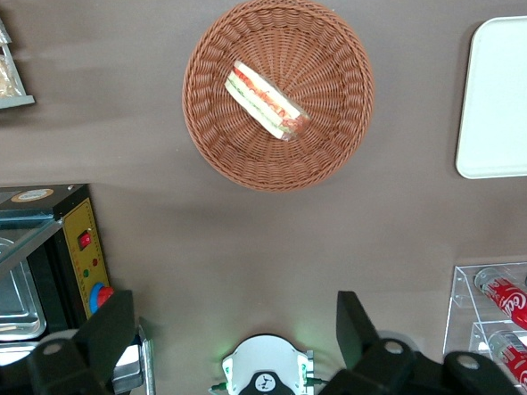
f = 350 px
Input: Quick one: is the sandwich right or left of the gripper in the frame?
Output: Right
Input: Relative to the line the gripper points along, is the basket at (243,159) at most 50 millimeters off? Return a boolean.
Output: True
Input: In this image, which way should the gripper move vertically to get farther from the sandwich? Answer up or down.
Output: Down
